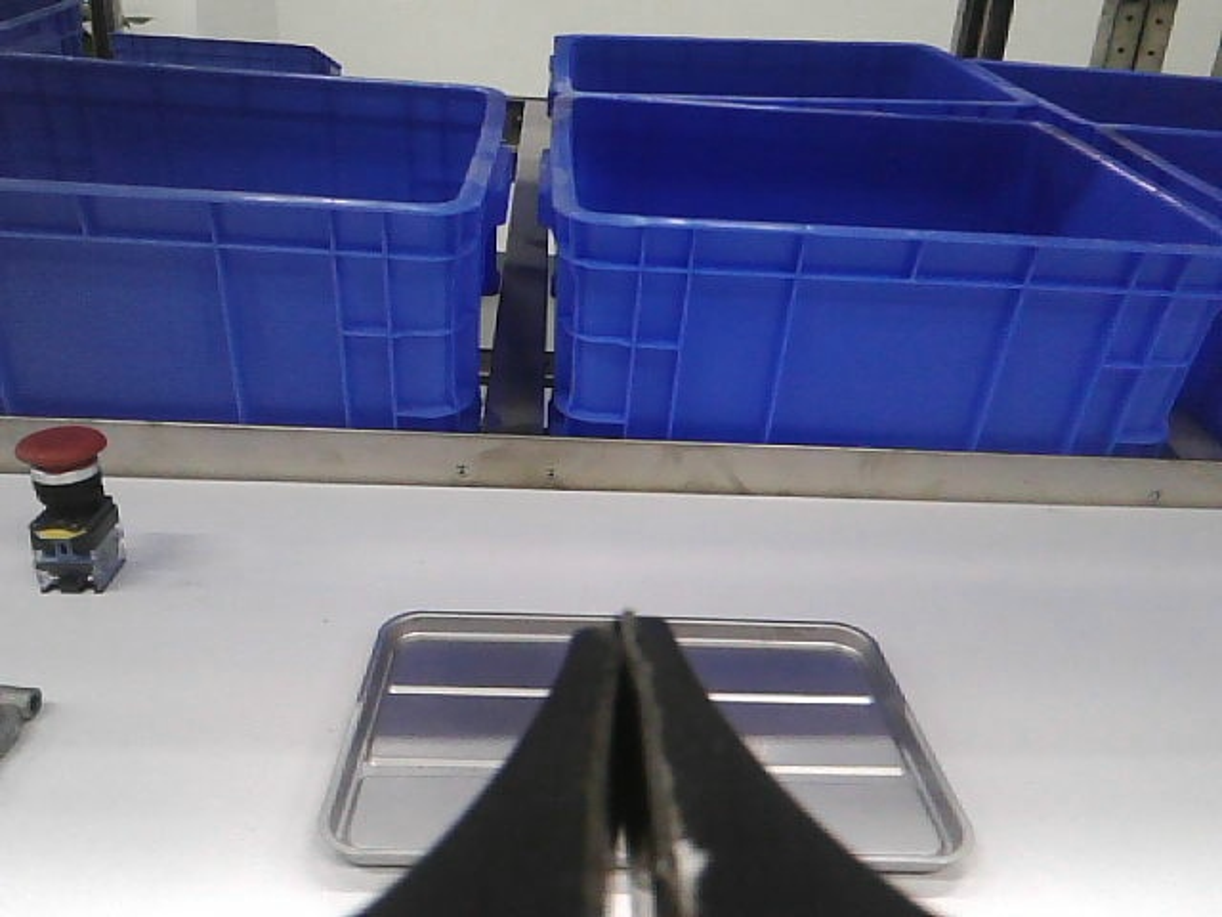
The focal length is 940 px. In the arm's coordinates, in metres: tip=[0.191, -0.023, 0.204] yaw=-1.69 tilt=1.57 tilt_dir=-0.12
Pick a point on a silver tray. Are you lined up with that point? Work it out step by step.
Silver tray: at (455, 682)
Going straight down, the gripper lands: below the image
Error right in the image ~ -0.062 m
Error up in the image ~ 0.255 m
Image right, in the arm's axes = (cos(yaw), sin(yaw)) = (cos(-1.69), sin(-1.69)) = (-0.119, -0.993)
Image up, in the arm's axes = (-sin(yaw), cos(yaw)) = (0.993, -0.119)
Move = error right * image right + error up * image up = -0.062 * (-0.119, -0.993) + 0.255 * (0.993, -0.119) = (0.261, 0.031) m
Goal = tip + move = (0.191, -0.023) + (0.261, 0.031) = (0.452, 0.008) m
Distance to move = sqrt(0.261**2 + 0.031**2) = 0.263 m
Lined up (within 0.02 m)? 0.263 >= 0.02, so no
